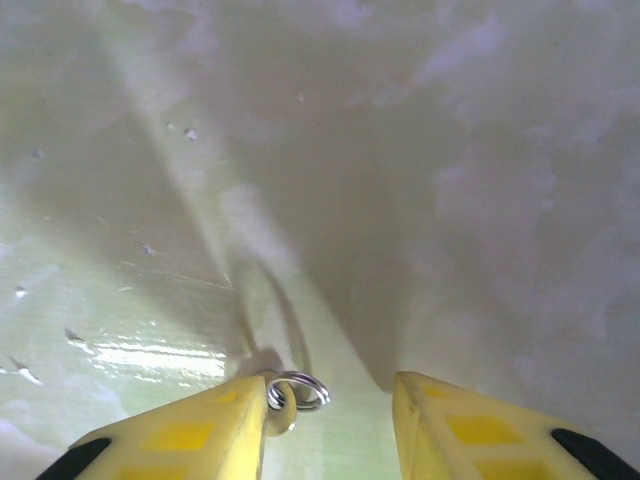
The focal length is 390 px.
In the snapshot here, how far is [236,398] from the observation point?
78 millimetres

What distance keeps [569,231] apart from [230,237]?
0.082m

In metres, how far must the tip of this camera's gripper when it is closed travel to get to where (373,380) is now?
0.012

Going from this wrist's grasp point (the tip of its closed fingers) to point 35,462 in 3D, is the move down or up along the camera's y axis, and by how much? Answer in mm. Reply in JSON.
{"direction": "down", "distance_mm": 25}

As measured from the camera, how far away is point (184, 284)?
0.100 m

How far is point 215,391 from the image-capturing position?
0.082 meters

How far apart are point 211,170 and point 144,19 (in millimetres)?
42

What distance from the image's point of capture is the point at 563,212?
0.090 m

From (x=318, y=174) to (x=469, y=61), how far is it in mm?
44

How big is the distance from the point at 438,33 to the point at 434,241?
0.049 meters

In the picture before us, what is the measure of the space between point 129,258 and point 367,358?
66 mm

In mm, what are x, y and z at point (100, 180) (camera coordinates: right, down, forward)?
(-58, -16, 101)

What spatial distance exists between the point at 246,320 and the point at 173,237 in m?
0.028

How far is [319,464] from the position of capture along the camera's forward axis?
10.0cm

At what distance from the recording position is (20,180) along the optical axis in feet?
0.337

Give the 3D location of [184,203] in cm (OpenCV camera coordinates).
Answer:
(-3.5, -0.9, 9.9)

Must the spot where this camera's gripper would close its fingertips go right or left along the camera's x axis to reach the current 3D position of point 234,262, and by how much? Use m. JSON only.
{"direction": "left", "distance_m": 0.024}

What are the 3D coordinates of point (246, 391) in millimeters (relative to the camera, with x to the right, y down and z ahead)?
(-16, 32, 81)

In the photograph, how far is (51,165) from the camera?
0.102 metres

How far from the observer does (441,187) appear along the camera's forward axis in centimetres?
9.3

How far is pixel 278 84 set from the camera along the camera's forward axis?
95 millimetres

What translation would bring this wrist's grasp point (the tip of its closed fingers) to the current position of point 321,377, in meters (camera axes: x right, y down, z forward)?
(-0.002, -0.002, 0.005)
